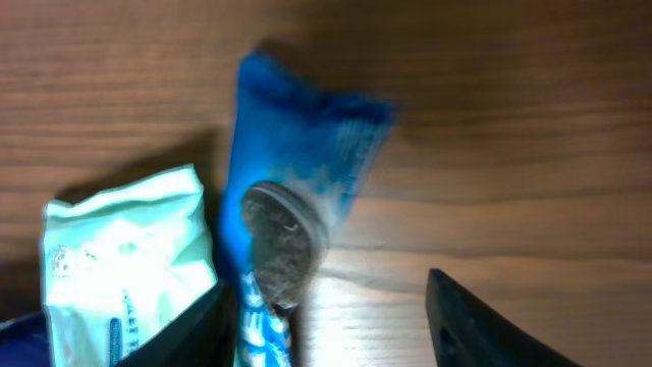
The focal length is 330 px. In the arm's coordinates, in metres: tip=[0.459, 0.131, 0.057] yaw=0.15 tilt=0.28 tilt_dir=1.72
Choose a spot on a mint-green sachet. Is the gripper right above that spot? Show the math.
Mint-green sachet: pixel (123, 256)
Where the gripper would land: (323, 237)
Offset right in the picture ≈ -0.077 m
Offset up in the picture ≈ 0.000 m
Picture right, in the arm's axes = (cos(yaw), sin(yaw)) = (cos(0.15), sin(0.15)) = (0.989, 0.149)
Picture up, in the arm's axes = (-sin(yaw), cos(yaw)) = (-0.149, 0.989)
Move = offset right × picture right + offset up × picture up = -0.077 × (0.989, 0.149) + 0.000 × (-0.149, 0.989) = (-0.076, -0.011) m
New position = tip + move = (0.459, 0.131) + (-0.076, -0.011) = (0.383, 0.120) m
Length of the move = √((-0.076)² + (-0.011)²) = 0.077 m
Lined up (within 0.02 m)? 0.077 ≥ 0.02, so no
